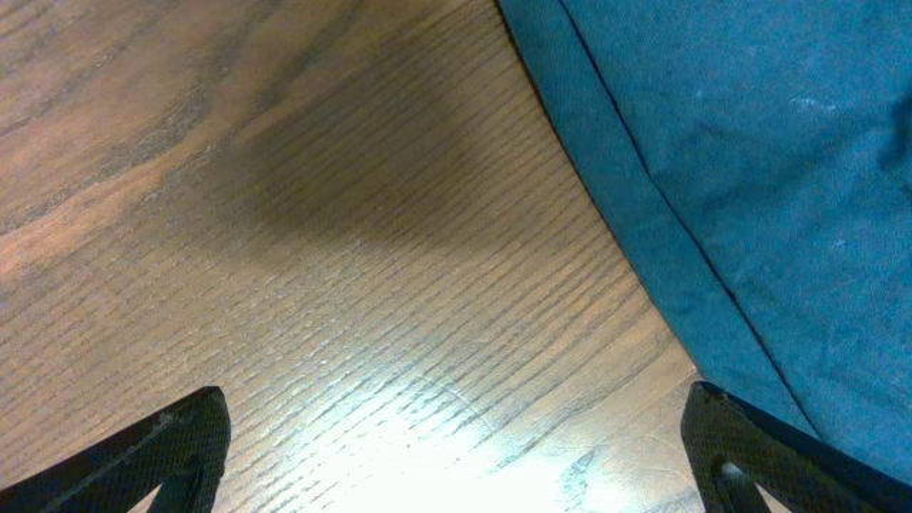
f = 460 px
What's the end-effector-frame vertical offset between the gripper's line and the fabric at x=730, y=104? Up by 2.0 inches.
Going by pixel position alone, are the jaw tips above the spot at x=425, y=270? No.
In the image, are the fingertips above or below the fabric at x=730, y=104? Below.
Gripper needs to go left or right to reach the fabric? Right.
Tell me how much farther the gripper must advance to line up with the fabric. 4.7 inches.
